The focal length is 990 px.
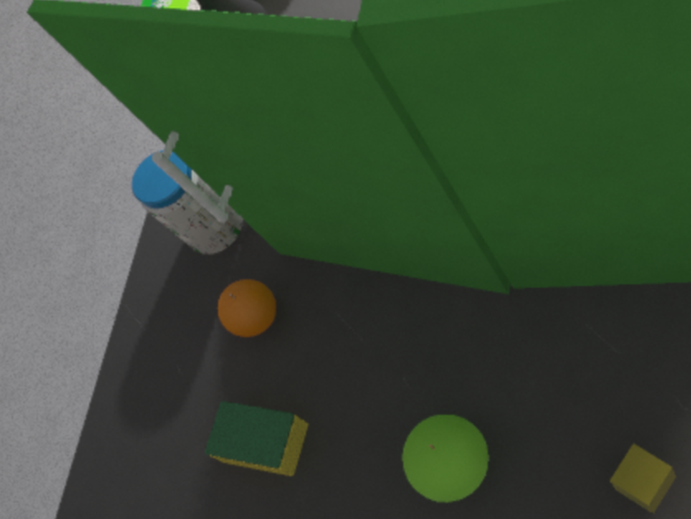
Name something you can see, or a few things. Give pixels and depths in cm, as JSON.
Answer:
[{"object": "jar", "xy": [184, 207], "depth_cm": 112.5}, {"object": "cube", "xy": [643, 478], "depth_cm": 88.1}]

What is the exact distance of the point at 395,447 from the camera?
3.381ft

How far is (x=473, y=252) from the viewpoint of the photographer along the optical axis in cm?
96.6

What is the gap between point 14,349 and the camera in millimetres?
2235

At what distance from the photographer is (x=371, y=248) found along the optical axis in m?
1.057

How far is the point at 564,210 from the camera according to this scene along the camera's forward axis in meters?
0.872

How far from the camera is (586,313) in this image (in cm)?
101.0
